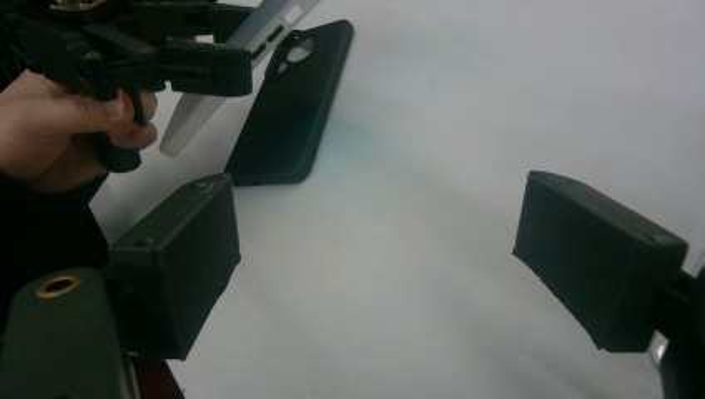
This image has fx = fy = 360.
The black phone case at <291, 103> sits 28.0 centimeters from the camera.
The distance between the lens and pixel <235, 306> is 21.8 centimeters.
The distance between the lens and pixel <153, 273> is 6.6 centimeters.
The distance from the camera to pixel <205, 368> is 20.5 centimeters.
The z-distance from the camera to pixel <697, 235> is 13.5 centimeters.
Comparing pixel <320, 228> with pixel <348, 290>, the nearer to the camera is pixel <348, 290>.
